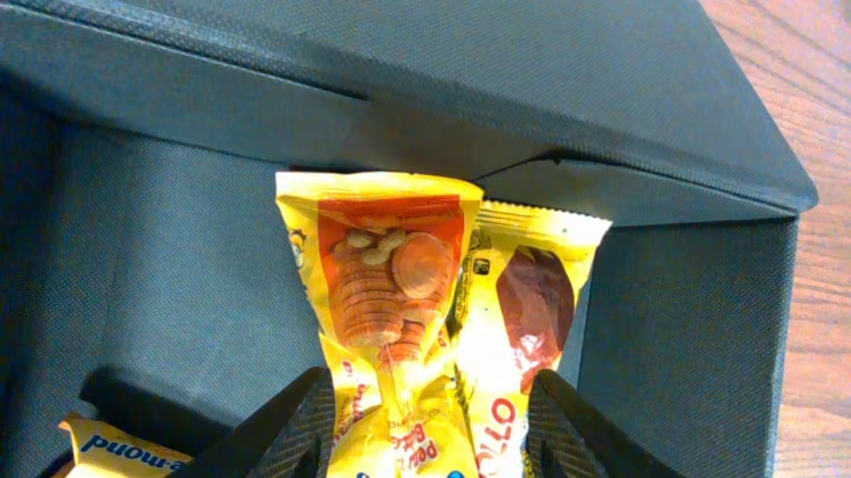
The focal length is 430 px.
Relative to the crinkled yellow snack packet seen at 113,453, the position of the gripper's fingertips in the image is higher.
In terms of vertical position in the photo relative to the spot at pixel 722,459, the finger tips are further up.
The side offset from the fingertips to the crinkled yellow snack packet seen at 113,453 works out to 81 mm left.
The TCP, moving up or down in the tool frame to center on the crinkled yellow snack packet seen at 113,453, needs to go 27 mm down.
